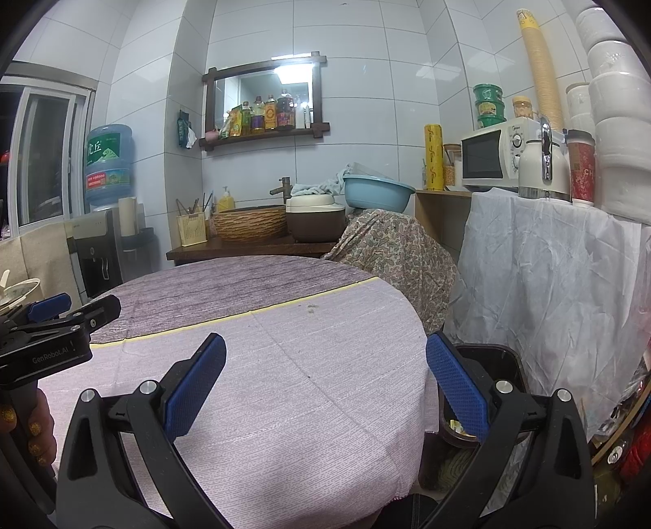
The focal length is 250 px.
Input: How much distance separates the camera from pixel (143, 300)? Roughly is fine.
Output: Approximately 46 cm.
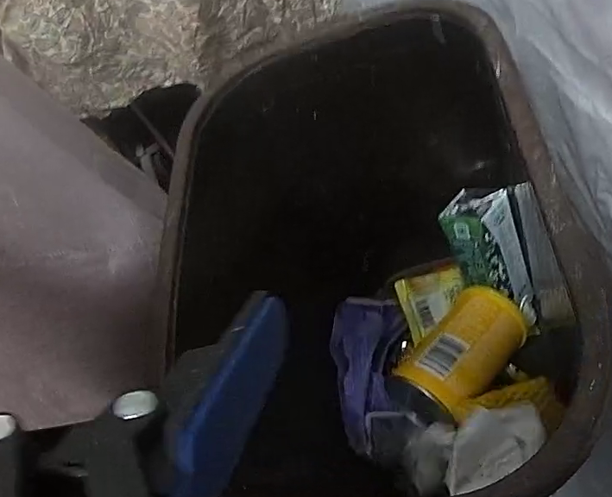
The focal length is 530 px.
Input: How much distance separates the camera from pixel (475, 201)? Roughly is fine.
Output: Approximately 42 cm.
